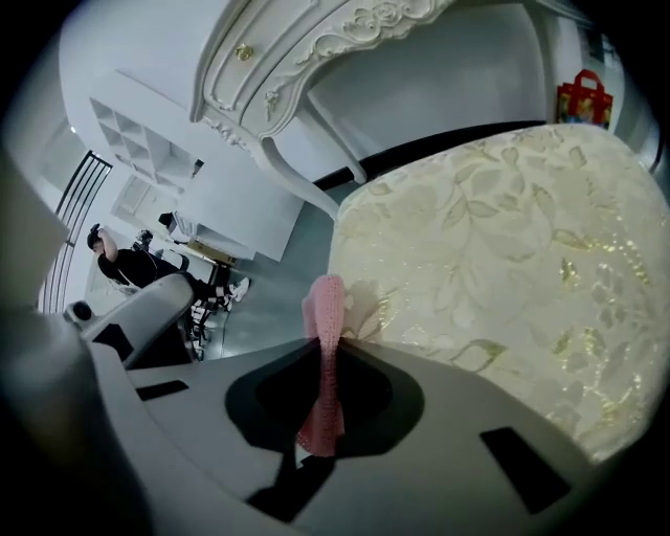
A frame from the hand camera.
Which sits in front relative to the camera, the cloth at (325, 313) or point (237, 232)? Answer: the cloth at (325, 313)
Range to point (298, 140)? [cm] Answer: roughly 74.6 centimeters
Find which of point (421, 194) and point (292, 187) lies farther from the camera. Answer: point (292, 187)
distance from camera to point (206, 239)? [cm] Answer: roughly 118.3 centimeters
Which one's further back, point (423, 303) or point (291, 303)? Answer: point (291, 303)
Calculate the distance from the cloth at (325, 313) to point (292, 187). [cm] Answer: roughly 51.0 centimeters
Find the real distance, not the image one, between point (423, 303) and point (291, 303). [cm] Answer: roughly 88.4 centimeters
